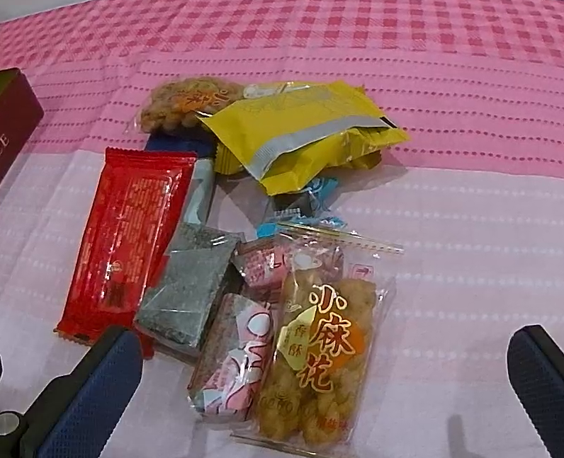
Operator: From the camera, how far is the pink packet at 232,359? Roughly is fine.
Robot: 16 cm
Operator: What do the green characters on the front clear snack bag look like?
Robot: The large characters are red, not green
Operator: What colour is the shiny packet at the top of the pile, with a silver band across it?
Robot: The packet is yellow.
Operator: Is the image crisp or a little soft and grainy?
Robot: A little soft and grainy
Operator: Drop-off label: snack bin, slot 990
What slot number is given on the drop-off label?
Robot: Slot 990
